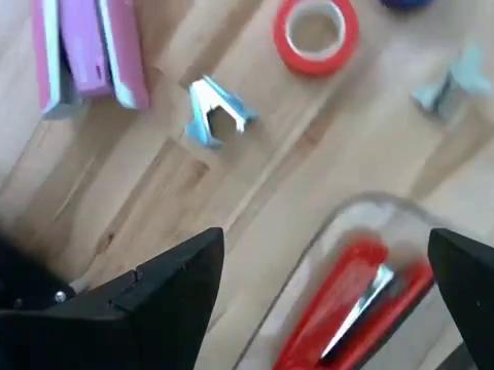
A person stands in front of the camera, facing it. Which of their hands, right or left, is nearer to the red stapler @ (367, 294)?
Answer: Left.
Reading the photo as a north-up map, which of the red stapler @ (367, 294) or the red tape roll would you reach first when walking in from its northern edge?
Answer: The red tape roll.
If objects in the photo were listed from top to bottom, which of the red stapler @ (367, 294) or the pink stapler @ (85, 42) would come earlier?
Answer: The pink stapler.
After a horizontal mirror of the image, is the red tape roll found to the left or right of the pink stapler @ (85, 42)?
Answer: Left.
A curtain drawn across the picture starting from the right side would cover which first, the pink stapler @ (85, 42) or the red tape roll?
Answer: The red tape roll.
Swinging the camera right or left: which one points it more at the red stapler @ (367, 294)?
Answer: Right.
